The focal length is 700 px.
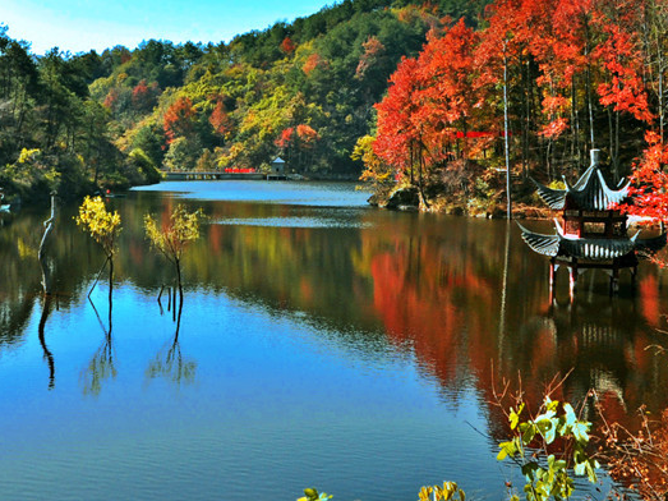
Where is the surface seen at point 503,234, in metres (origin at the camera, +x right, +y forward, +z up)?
(7.35, 29.81, 0.69)

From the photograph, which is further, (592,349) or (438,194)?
(438,194)

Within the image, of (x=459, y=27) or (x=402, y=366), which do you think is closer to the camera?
(x=402, y=366)

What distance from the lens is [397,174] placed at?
47.8 metres

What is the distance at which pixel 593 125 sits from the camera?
35.2m

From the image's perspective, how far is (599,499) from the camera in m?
7.22

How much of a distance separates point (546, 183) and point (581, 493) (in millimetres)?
32325

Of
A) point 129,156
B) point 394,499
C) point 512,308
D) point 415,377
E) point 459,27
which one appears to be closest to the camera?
point 394,499

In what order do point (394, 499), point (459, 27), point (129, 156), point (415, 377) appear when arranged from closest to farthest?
point (394, 499) → point (415, 377) → point (459, 27) → point (129, 156)

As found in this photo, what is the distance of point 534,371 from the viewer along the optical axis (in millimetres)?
11402

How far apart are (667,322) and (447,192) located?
90.0 feet

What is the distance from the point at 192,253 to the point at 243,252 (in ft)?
5.85

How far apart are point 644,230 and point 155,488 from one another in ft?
86.2

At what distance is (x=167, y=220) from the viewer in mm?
35634

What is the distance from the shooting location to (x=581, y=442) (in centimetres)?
260

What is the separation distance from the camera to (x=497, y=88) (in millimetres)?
38008

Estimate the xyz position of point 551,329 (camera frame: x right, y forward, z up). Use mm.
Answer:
(4482, 14179, -1624)

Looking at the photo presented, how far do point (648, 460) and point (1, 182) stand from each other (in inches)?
1719

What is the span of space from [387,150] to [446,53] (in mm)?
7475

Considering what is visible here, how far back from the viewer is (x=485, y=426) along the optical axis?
31.0ft

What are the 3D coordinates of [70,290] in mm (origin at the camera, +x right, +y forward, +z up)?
(-6661, 18932, -1015)

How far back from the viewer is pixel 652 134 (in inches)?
898

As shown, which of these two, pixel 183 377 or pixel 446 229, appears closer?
pixel 183 377
